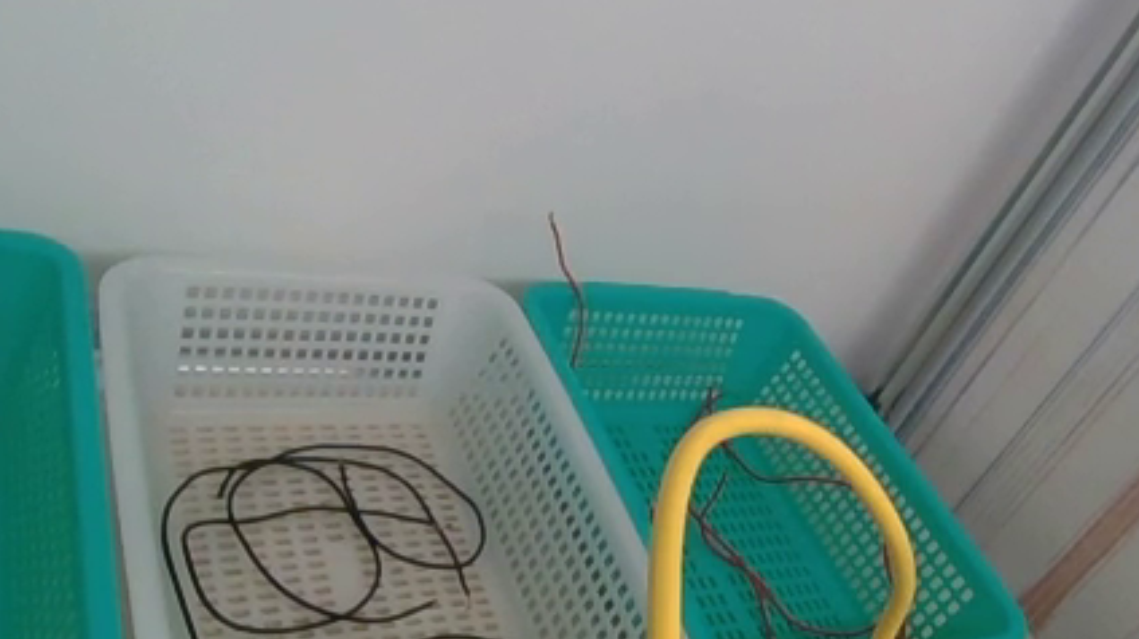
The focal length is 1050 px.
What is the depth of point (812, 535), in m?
0.824
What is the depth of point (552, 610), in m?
0.627
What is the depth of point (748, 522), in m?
0.812
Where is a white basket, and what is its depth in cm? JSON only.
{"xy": [232, 363], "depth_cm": 66.9}
